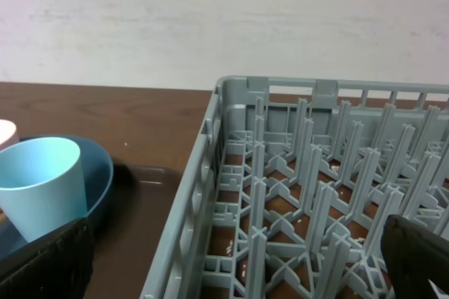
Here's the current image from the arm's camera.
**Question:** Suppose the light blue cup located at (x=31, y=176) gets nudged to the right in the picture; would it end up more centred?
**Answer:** Yes

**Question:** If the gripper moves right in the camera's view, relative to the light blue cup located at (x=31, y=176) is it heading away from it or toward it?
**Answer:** Away from it

